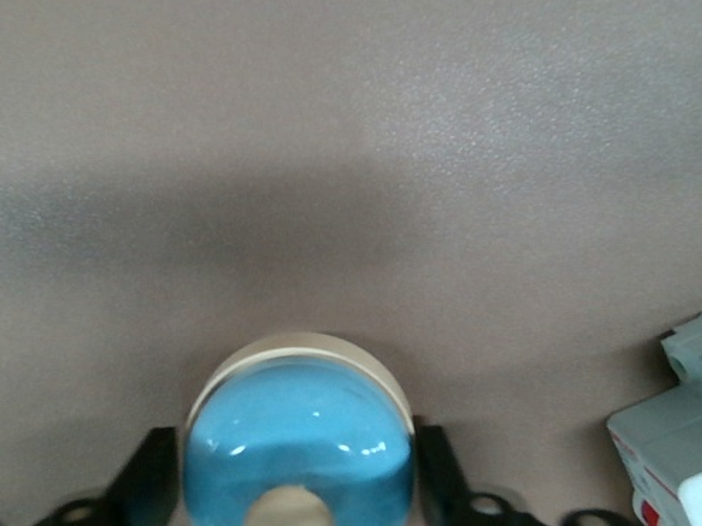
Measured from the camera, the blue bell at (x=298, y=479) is 123 millimeters away.
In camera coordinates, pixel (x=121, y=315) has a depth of 152 millimeters.
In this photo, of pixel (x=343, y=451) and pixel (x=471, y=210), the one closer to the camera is pixel (x=343, y=451).
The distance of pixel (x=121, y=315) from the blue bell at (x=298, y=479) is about 69 millimeters.
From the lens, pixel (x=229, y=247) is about 150 millimeters away.
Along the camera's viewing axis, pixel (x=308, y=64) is 142 millimeters out.
